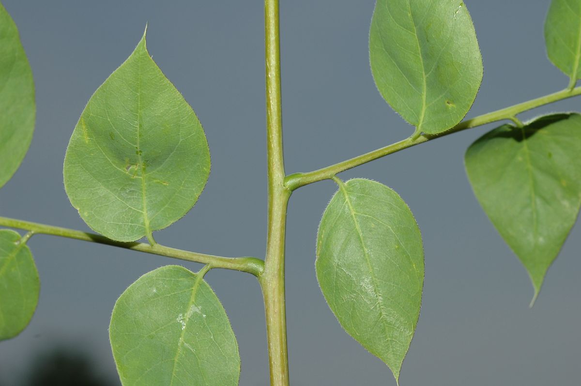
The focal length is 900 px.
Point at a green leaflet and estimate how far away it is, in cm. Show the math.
Pixel: (135, 153)
Endpoints: (125, 240), (144, 35)
Span in pixels = √((144 − 125)² + (240 − 35)²) = 206 px
True span ≈ 5.1 cm
Distance = focal length × true span ÷ span in pixels = 900 × 5.1 ÷ 206 = 22.3 cm
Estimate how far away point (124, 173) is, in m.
0.226
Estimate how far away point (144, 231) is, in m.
0.228
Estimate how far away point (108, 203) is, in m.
0.226
